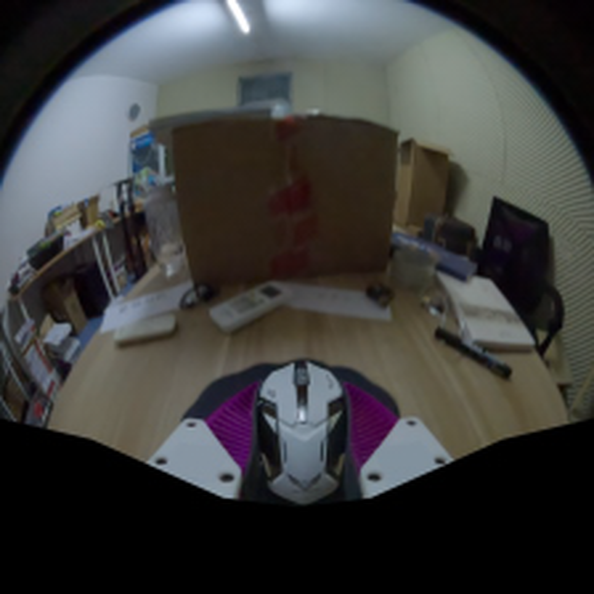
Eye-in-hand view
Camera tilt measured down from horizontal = 31 deg
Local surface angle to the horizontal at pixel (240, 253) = 89 deg
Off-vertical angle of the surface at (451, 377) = 90 deg
